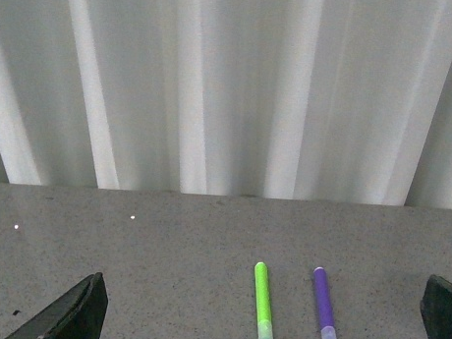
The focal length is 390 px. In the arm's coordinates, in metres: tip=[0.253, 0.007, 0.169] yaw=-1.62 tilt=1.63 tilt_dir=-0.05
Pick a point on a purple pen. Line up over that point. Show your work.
Purple pen: at (323, 310)
Going straight down, the gripper lands: below the image
Error right in the image ≈ 0.112 m
Error up in the image ≈ 0.266 m
Image right, in the arm's axes = (cos(yaw), sin(yaw)) = (cos(-1.62), sin(-1.62)) = (-0.049, -0.999)
Image up, in the arm's axes = (-sin(yaw), cos(yaw)) = (0.999, -0.049)
Move = error right × image right + error up × image up = 0.112 × (-0.049, -0.999) + 0.266 × (0.999, -0.049) = (0.260, -0.125) m
Goal = tip + move = (0.253, 0.007) + (0.260, -0.125) = (0.513, -0.118) m
Distance to move = √(0.260² + (-0.125)²) = 0.288 m
Lined up before moving (within 0.02 m)? 0.288 ≥ 0.02, so no
